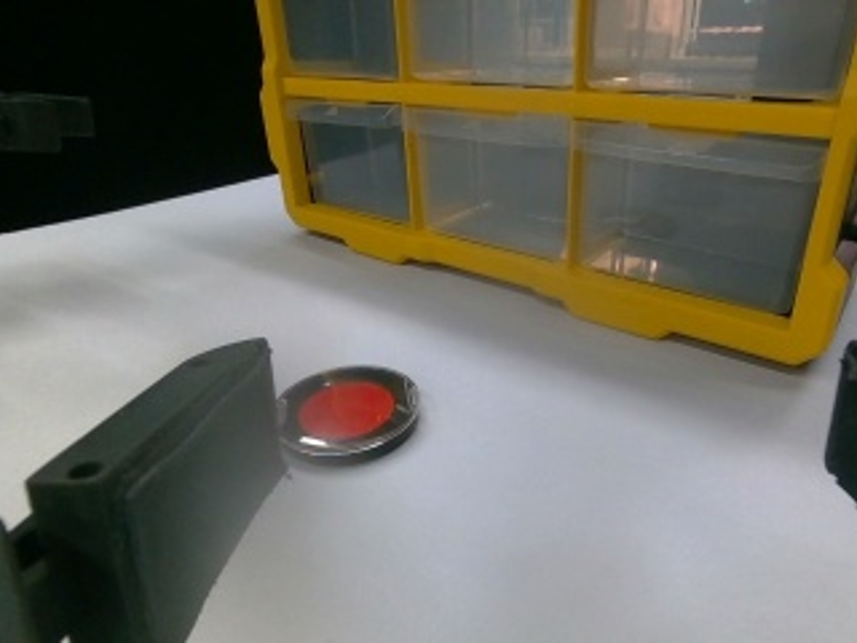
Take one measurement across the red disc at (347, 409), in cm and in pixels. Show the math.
Actual size ≈ 3.9 cm
Edges: (301, 409), (392, 409)
Size in the image = 392 - 301 = 91 px
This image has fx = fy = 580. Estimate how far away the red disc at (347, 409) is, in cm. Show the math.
Distance from the camera = focal length × actual size / size in the image = 580 × 3.9 / 91 = 24.9 cm
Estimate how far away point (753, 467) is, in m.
0.22
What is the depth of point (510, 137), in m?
0.32
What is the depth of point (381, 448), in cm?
23.4
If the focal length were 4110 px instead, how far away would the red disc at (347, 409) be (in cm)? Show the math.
Distance from the camera = focal length × actual size / size in the image = 4110 × 3.9 / 91 = 176.1 cm
